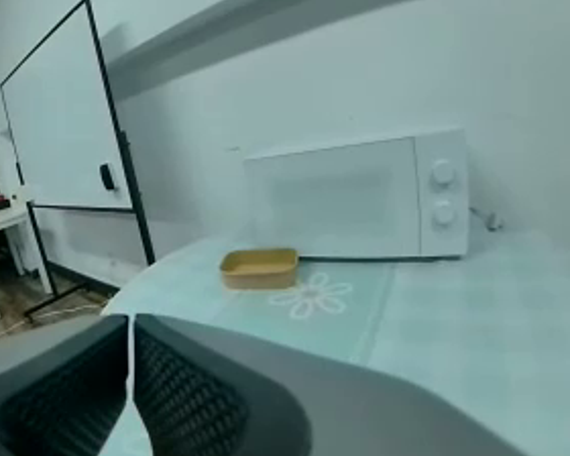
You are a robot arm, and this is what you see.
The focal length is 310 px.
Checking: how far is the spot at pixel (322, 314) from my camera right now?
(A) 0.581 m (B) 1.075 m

(A) 0.581 m

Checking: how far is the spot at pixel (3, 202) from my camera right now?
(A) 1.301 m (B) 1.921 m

(B) 1.921 m

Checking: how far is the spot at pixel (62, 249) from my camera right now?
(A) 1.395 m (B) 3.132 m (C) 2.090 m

(C) 2.090 m

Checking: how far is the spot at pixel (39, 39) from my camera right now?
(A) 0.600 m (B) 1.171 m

(B) 1.171 m

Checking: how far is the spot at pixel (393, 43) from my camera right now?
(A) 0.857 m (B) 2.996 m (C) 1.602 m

(A) 0.857 m

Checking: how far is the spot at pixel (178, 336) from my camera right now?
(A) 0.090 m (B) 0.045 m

(A) 0.090 m

